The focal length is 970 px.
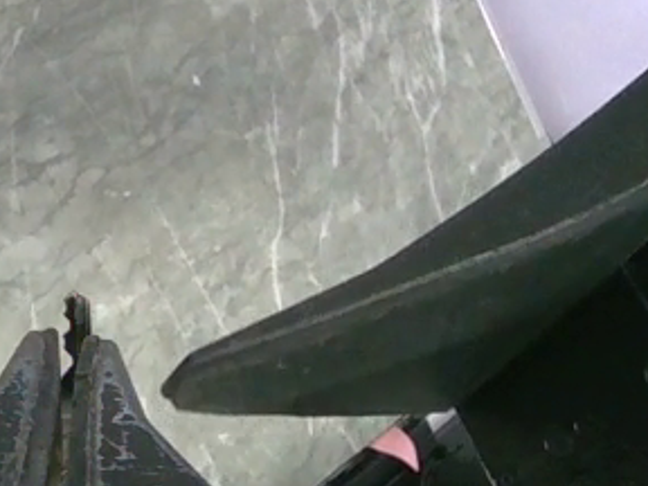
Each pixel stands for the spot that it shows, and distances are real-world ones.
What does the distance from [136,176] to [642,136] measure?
316 mm

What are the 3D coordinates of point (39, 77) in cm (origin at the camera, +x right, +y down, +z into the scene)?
(-13.1, -7.7, 43.5)

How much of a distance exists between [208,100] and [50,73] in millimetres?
92

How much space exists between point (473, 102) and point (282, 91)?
0.538 ft

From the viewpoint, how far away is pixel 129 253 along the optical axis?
1.475ft

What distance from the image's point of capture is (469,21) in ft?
2.204

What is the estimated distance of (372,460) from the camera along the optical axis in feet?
1.736

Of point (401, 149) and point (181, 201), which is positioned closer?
point (181, 201)

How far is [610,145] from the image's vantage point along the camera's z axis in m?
0.182

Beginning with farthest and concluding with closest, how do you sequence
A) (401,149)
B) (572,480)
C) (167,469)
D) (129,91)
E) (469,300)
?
(401,149) > (129,91) > (572,480) > (469,300) > (167,469)

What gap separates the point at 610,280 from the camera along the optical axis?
7.98 inches

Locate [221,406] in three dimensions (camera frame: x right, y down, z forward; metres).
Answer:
(-0.019, 0.030, 0.176)

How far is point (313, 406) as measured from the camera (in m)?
0.186

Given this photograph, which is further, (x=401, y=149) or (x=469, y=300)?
(x=401, y=149)

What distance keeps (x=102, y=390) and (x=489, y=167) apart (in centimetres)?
55.9

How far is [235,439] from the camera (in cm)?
47.0

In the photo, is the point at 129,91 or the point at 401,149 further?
the point at 401,149

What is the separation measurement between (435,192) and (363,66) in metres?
0.088

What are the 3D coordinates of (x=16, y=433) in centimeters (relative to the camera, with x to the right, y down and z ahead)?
(-3.2, 2.0, 9.8)

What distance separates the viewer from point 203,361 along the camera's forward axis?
16.9cm

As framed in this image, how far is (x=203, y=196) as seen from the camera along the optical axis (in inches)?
19.20

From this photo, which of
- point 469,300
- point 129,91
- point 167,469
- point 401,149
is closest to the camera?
point 167,469
